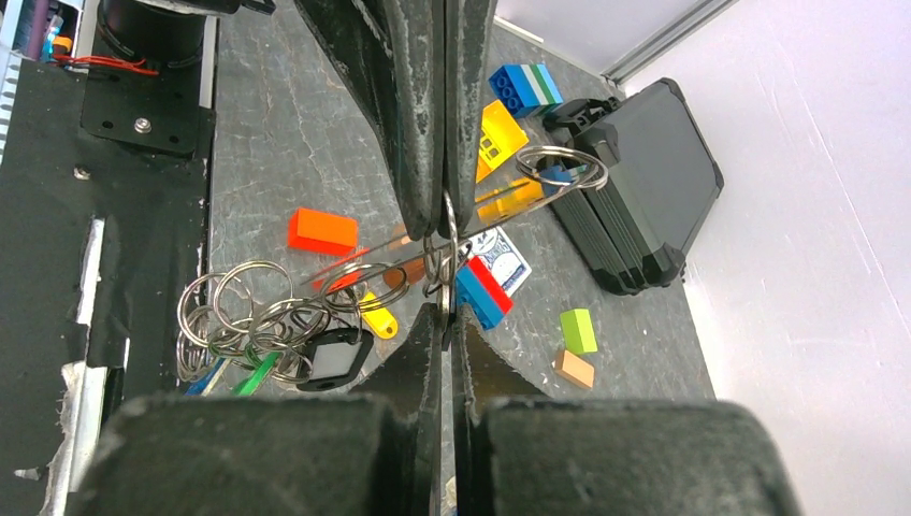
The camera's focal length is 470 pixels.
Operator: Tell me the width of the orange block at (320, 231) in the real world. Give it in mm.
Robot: ~32 millimetres
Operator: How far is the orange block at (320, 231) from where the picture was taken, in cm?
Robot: ~37.5 centimetres
